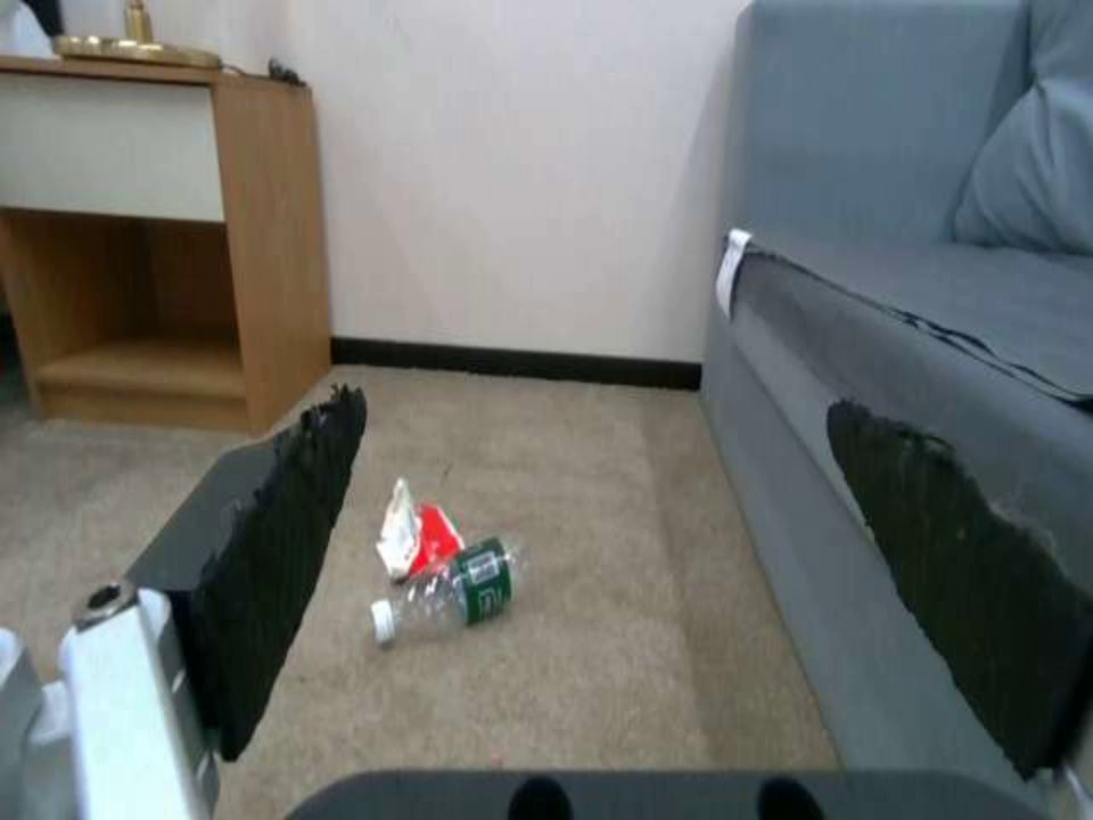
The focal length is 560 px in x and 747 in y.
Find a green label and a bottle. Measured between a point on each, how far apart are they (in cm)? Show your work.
Green label: at (484, 567), depth ≈ 61.6 cm
Bottle: at (457, 593), depth ≈ 60.8 cm
Gap across the image ≈ 3.5 cm
Depth gap = 61.6 − 60.8 = 0.8 cm
Straight-line distance = √(gap across the image² + depth gap²) = √(3.5² + 0.8²) = 3.6 cm
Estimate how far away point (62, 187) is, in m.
0.86
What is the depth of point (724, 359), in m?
0.98
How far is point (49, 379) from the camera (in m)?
0.96
